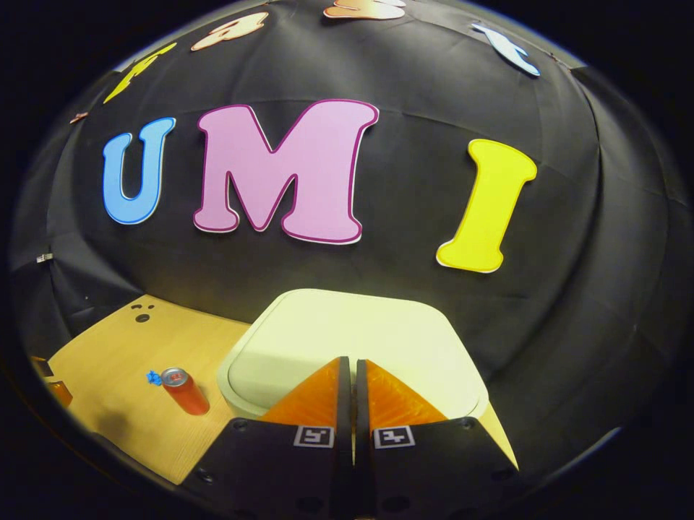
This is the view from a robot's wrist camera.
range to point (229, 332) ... 21.5 inches
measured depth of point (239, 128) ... 12.5 inches
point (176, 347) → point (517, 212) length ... 33.5 inches
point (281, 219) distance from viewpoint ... 15.6 inches
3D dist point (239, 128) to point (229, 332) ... 21.9 inches
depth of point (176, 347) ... 17.2 inches
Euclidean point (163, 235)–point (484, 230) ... 27.6 inches
